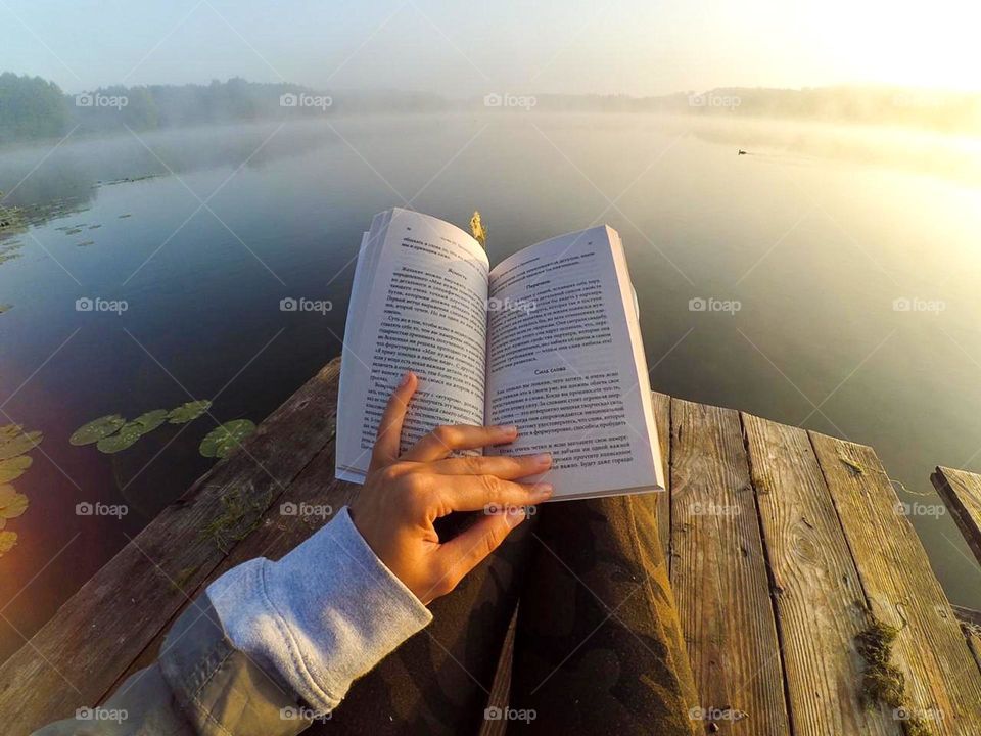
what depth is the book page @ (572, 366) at 37.9 centimetres
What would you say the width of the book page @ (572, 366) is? 11.1 centimetres
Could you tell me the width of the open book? 23.1 centimetres
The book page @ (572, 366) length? 18.4 centimetres
